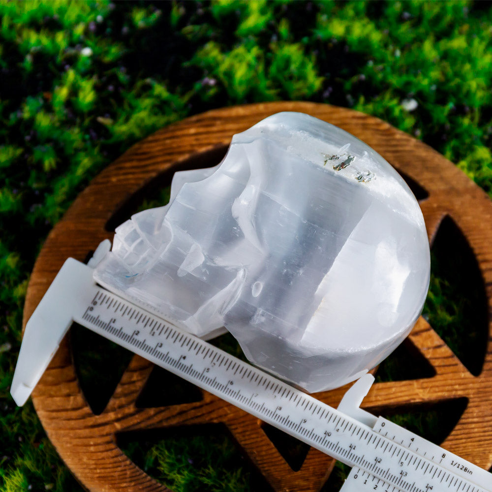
- How wide is the white crystal skull at (284, 253), for grasping purposes?
- 91 millimeters.
- Hey, how wide's the caliper measuring jaw at (51, 322)?
- 15 millimeters.
- how far the white crystal skull at (284, 253) from the caliper measuring jaw at (51, 322)
- 97 millimeters.
- How long would the caliper measuring jaw at (51, 322) be if I held it up to a ruler?
- 70 millimeters.
